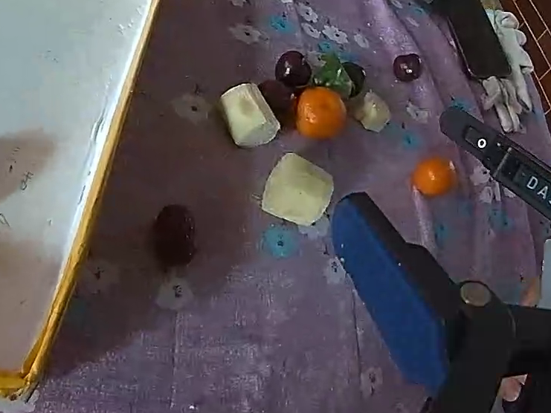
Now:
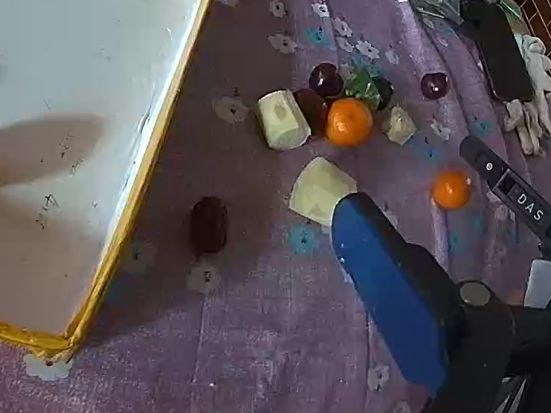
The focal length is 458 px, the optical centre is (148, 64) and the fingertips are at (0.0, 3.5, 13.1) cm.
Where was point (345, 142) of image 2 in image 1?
[318, 135]
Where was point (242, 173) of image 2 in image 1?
[207, 176]
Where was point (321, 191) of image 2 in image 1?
[296, 189]
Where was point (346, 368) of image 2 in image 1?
[336, 376]
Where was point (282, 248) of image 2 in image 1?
[258, 254]
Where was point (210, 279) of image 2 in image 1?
[180, 294]
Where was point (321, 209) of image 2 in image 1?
[298, 209]
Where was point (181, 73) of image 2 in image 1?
[134, 72]
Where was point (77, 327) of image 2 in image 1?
[34, 362]
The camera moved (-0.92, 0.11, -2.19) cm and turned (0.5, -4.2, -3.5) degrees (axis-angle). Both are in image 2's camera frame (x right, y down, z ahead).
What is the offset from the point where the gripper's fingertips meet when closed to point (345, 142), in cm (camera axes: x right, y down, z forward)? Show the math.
In image 1: (318, 135)
Lens distortion: too large to triangulate
Estimated depth ≈ 30.4 cm
Right of the camera ≈ 14.1 cm
Down from the camera ≈ 5.7 cm
Offset = (right, down, depth) - fingertips = (14.1, 5.7, 30.4) - (0.0, 3.5, 13.1) = (14.1, 2.2, 17.3) cm
If I closed now, would that point be between the fingertips? no
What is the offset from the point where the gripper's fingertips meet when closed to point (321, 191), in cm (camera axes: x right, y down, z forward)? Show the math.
In image 1: (296, 189)
Lens distortion: too large to triangulate
Estimated depth ≈ 26.0 cm
Right of the camera ≈ 10.6 cm
Down from the camera ≈ 7.8 cm
Offset = (right, down, depth) - fingertips = (10.6, 7.8, 26.0) - (0.0, 3.5, 13.1) = (10.6, 4.3, 12.9) cm
If I closed now, would that point be between the fingertips? no
